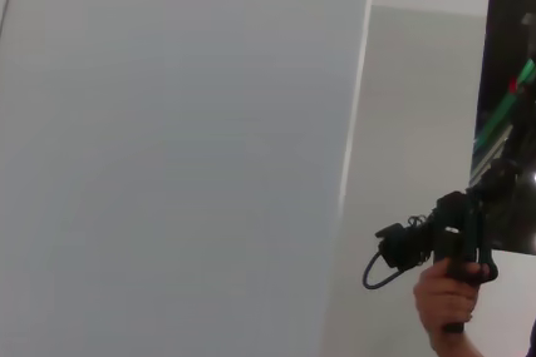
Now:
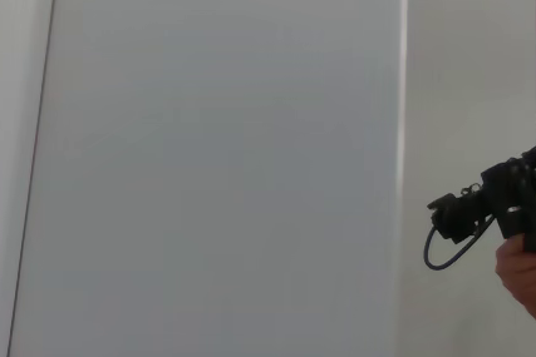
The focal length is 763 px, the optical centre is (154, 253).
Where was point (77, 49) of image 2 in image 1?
[34, 21]
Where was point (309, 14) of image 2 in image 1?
[273, 19]
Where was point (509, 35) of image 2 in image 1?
[454, 67]
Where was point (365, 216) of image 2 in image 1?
[305, 227]
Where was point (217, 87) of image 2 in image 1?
[174, 79]
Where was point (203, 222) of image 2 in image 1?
[145, 214]
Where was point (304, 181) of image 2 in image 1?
[249, 185]
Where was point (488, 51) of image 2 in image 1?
[434, 80]
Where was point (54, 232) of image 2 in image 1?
out of view
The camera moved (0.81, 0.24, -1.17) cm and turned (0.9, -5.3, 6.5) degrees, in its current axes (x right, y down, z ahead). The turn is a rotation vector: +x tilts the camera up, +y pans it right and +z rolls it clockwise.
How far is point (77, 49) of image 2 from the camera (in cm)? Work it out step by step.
Same point in image 1: (34, 21)
Lens distortion: small
Corrected for the turn = (34, 21) rotated by (-0.9, 5.3, -6.5) degrees = (81, 47)
Disparity in x = 81 - 77 = 4 px, too small to triangulate
Depth by eye ≈ 86.9 cm
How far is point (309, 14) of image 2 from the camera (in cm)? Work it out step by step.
Same point in image 1: (273, 19)
Lens distortion: small
Corrected for the turn = (273, 19) rotated by (-0.9, 5.3, -6.5) degrees = (318, 12)
Disparity in x = 318 - 309 = 9 px, too small to triangulate
Depth by eye ≈ 78.6 cm
